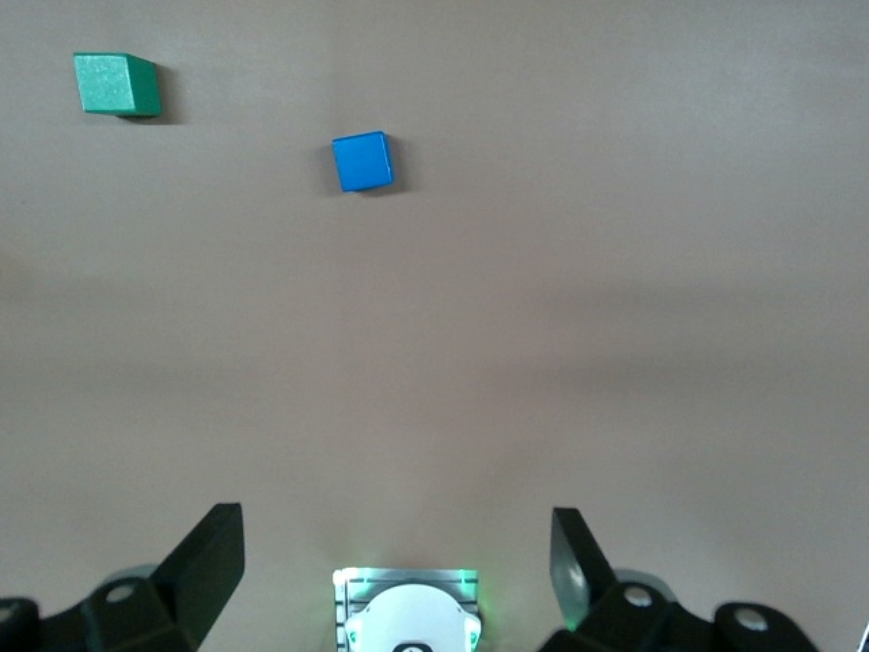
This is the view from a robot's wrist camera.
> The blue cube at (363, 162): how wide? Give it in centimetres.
Approximately 5.2 centimetres.
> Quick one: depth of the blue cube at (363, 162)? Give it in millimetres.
Approximately 501 millimetres.
